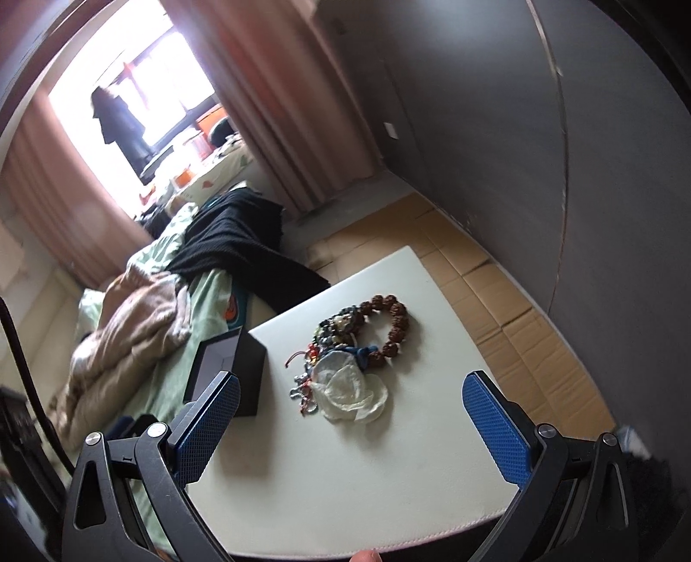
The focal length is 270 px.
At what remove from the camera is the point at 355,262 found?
115.7 cm

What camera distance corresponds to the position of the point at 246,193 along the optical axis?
116.0cm

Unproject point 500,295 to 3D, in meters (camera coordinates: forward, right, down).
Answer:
(0.738, 0.471, -0.006)

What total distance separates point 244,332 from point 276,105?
4.628 ft

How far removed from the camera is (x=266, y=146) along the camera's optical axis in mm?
1277

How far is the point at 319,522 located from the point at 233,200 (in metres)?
1.231

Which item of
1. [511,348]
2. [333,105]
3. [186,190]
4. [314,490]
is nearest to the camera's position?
[314,490]

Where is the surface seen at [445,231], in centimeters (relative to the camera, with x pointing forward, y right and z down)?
(103.3, 39.4, -27.3)

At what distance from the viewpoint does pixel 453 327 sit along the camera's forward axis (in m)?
0.273

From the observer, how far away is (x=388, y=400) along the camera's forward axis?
0.258 m

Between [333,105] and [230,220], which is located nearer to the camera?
[230,220]

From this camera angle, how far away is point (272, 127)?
1225 mm

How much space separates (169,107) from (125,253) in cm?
147.3

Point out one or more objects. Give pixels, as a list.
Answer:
- brown bead bracelet [391, 322]
- clear plastic pouch [352, 391]

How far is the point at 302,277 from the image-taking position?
1.027 meters

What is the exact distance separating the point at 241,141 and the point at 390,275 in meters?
1.542

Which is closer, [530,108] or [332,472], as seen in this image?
[332,472]

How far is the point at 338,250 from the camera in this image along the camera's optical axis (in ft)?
4.217
